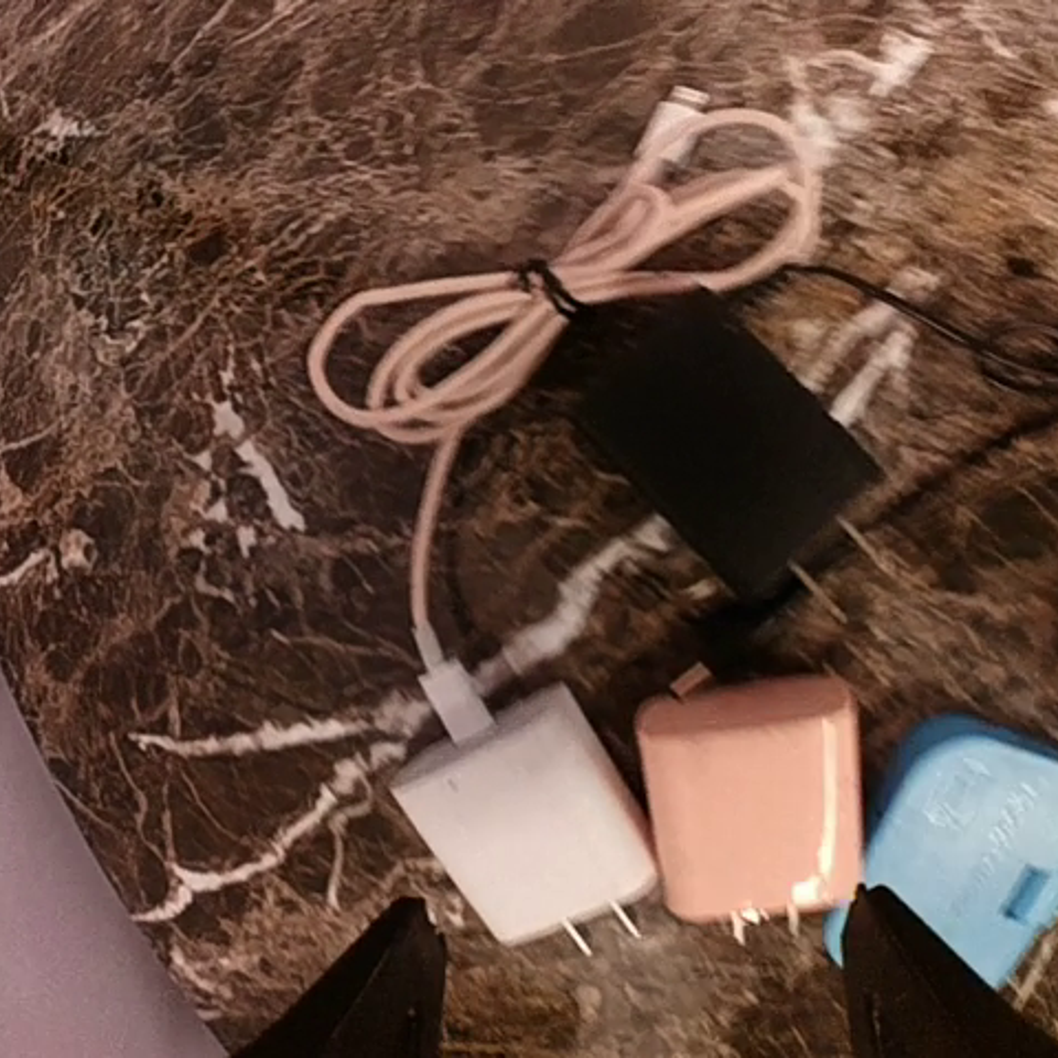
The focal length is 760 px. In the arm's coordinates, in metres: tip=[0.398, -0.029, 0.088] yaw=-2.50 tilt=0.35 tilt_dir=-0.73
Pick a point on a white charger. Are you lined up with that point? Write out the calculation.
White charger: pixel (521, 803)
Where the gripper would land: (661, 797)
Offset right in the image ≈ -0.028 m
Offset up in the image ≈ -0.002 m
Image right, in the arm's axes = (cos(yaw), sin(yaw)) = (cos(-2.50), sin(-2.50)) = (-0.801, -0.598)
Image up, in the arm's axes = (-sin(yaw), cos(yaw)) = (0.598, -0.801)
Move = offset right * image right + offset up * image up = -0.028 * (-0.801, -0.598) + (-0.002) * (0.598, -0.801) = (0.021, 0.018) m
Goal = tip + move = (0.398, -0.029) + (0.021, 0.018) = (0.419, -0.011) m
Length of the move = sqrt(0.021^2 + 0.018^2) = 0.028 m
Lined up (within 0.02 m)? 0.028 >= 0.02, so no
